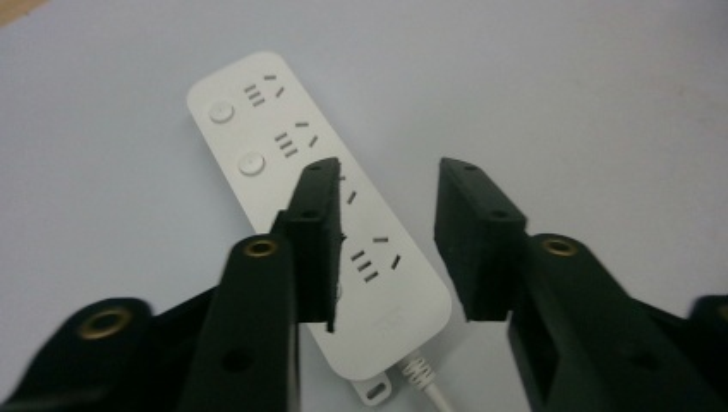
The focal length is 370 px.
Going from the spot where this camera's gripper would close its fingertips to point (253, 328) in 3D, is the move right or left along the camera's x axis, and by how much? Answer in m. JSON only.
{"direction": "left", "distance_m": 0.027}

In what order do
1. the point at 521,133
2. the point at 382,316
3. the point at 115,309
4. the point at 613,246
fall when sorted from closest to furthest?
the point at 115,309 → the point at 382,316 → the point at 613,246 → the point at 521,133

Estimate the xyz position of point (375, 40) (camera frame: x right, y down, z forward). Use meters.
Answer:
(0.008, -0.129, 0.288)

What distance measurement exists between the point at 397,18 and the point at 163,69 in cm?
18.7

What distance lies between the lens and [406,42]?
0.938 feet

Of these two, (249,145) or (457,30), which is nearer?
(249,145)

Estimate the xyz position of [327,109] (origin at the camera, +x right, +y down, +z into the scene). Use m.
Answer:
(-0.026, -0.069, 0.265)

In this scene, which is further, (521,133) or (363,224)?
(521,133)

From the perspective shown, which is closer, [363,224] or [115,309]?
[115,309]

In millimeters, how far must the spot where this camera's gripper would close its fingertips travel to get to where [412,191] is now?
128

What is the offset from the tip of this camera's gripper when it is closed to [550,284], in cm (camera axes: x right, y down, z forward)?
(2.3, 1.2, -4.6)

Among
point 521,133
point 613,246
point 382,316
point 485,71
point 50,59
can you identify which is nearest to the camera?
point 382,316

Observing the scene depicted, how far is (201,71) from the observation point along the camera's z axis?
0.284m

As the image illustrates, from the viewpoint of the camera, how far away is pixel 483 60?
275 millimetres

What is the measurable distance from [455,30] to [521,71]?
6.1 centimetres

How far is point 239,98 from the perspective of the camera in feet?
0.756

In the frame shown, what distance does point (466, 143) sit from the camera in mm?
249

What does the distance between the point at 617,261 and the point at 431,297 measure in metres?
0.119

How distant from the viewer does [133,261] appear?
0.749 feet

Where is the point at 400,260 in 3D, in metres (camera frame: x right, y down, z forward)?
(0.019, 0.027, 0.189)

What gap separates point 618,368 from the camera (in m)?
0.050

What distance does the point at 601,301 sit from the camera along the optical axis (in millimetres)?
62

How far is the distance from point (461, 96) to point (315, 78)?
0.352 ft

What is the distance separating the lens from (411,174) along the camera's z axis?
0.242 metres

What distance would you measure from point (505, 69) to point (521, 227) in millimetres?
229

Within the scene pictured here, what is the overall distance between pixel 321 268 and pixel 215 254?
16.6cm

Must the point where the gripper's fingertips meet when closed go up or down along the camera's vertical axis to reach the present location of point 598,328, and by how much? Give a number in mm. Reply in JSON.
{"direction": "down", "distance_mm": 17}
